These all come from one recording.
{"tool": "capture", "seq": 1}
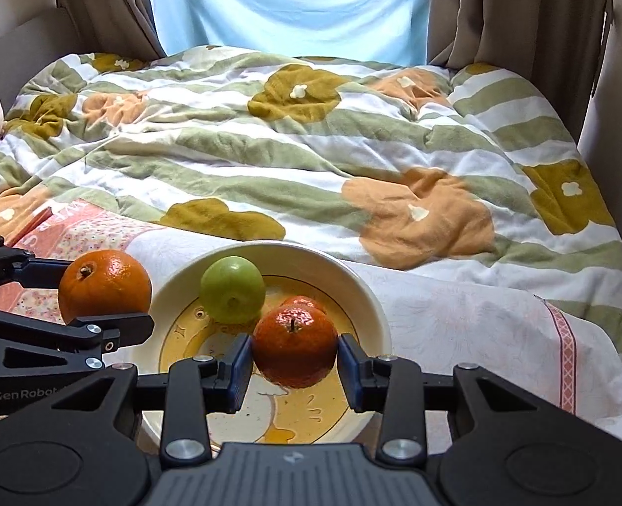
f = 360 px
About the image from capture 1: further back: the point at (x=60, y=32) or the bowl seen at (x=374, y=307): the point at (x=60, y=32)
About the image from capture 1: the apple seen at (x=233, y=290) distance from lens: 27.9 cm
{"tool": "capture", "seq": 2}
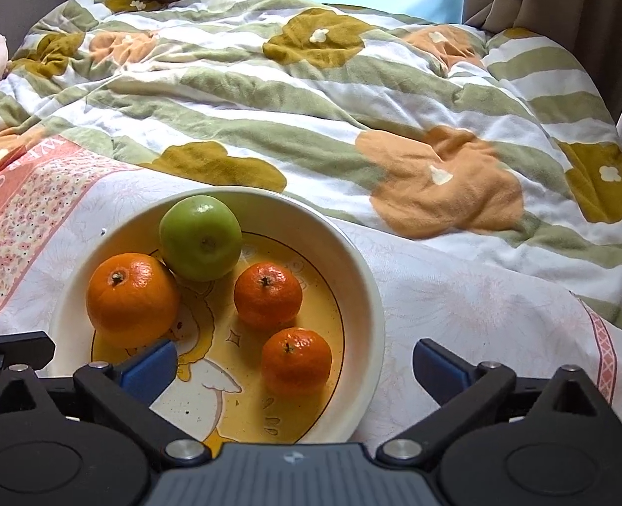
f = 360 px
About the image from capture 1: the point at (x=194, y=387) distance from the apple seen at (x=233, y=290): 20.0 cm
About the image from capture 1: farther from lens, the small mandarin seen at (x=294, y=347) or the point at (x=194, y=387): the small mandarin seen at (x=294, y=347)
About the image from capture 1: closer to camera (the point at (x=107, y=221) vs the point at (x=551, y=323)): the point at (x=551, y=323)
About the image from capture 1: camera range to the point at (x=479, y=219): 60.9 cm
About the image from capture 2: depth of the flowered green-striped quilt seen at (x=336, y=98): 67.4 cm
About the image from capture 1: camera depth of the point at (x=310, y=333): 13.0 cm
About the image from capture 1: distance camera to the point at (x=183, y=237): 40.4 cm
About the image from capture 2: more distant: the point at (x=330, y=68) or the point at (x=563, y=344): the point at (x=330, y=68)
